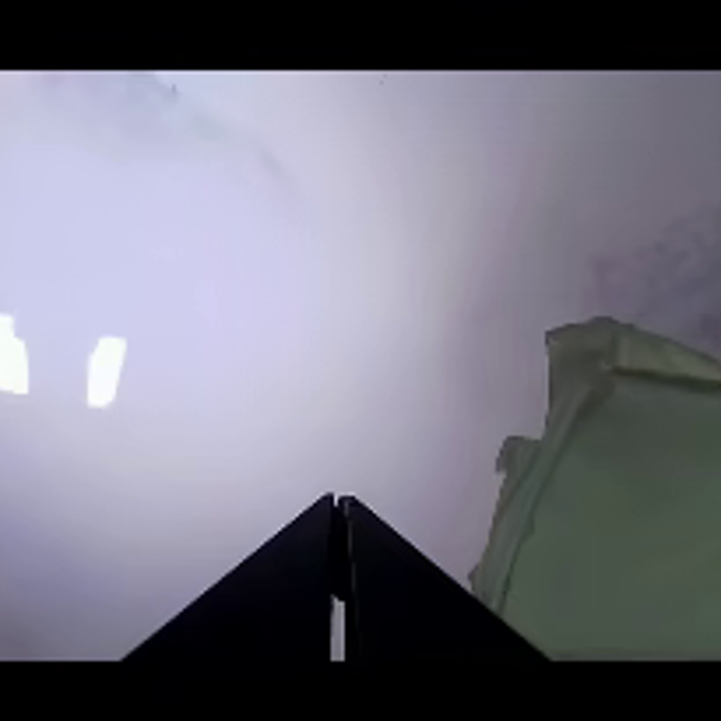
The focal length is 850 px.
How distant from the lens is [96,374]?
39.1 cm

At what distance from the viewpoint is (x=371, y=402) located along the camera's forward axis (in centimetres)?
43.5

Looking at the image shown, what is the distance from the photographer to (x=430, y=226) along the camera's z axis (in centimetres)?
42.8

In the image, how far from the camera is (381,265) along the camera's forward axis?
42.5 cm

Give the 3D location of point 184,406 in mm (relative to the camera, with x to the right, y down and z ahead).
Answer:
(-85, 22, 406)

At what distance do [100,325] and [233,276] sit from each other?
67 mm

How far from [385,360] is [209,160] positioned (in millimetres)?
132

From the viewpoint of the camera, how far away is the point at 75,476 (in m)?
0.396

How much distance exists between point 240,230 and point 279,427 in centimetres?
9.9

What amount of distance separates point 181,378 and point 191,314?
31 mm

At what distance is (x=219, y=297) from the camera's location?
40.3 cm

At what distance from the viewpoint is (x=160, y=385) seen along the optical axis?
0.401 m

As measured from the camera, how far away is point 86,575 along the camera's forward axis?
0.405 m

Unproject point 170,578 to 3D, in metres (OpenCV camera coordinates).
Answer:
(-0.095, 0.110, 0.418)

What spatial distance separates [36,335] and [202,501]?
0.370ft

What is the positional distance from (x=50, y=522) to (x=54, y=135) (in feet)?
0.587

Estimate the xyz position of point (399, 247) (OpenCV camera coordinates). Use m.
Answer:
(0.019, -0.056, 0.426)

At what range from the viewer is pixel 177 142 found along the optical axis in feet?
1.258
